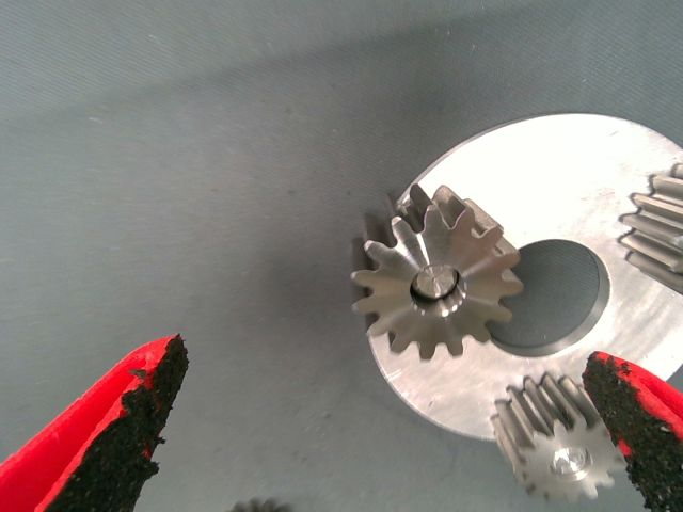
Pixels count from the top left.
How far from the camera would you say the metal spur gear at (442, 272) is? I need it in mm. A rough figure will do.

131 mm

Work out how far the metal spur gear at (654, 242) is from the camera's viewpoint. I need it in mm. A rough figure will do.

150 mm

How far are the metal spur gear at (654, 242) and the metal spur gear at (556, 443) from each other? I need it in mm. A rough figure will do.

84 mm

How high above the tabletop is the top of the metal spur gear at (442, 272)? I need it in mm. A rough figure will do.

40 mm

